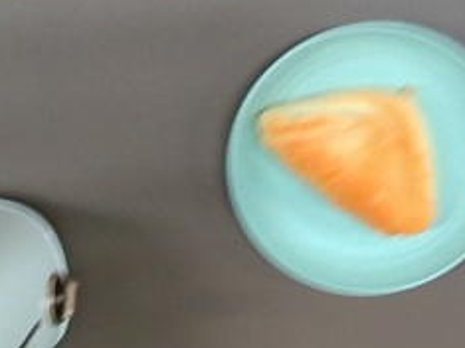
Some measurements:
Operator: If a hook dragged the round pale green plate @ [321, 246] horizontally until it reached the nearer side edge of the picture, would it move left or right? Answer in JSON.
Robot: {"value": "right"}
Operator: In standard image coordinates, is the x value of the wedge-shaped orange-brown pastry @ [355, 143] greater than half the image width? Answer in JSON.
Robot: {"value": "yes"}
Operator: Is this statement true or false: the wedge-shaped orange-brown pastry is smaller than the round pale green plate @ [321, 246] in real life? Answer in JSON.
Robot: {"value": "true"}
